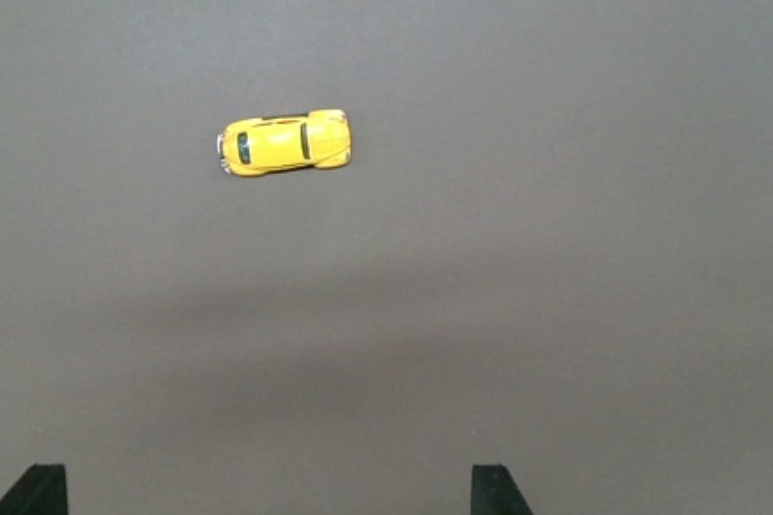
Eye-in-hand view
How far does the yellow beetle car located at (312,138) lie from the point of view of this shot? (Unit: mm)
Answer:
Around 559 millimetres.
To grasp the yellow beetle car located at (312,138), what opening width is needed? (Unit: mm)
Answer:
Around 44 millimetres.
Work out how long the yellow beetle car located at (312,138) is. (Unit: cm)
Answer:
Around 10.8 centimetres.
